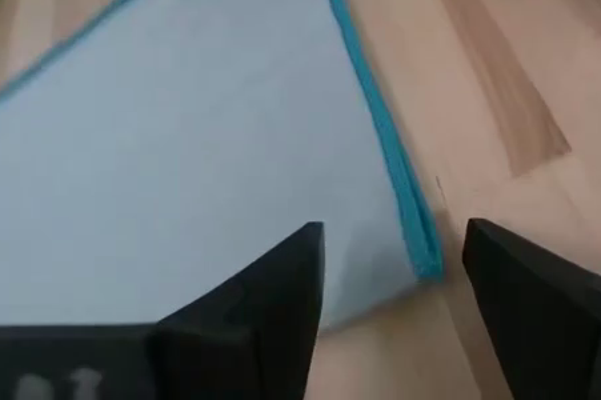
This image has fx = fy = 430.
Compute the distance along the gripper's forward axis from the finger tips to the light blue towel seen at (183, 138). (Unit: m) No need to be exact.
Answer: roughly 0.06 metres
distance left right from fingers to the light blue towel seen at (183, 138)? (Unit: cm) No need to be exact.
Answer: 7 centimetres left
